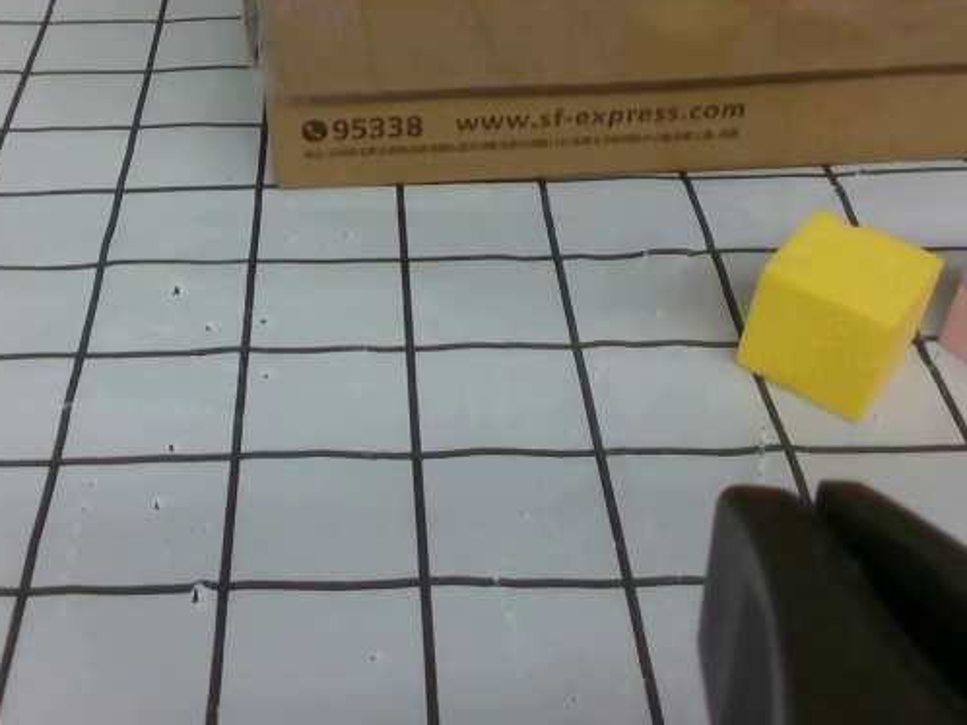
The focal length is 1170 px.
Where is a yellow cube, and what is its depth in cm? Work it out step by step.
Position in the image: (839, 319)
Endpoints: (794, 394), (876, 230)
Size in pixels = √((876 − 794)² + (394 − 230)²) = 183 px
Physical size ≈ 5.0 cm
Depth = focal length × physical size ÷ size in pixels = 1170 × 5.0 ÷ 183 = 32.0 cm
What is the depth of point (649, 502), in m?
0.307
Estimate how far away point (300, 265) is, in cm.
38.4
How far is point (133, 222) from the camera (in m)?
0.404
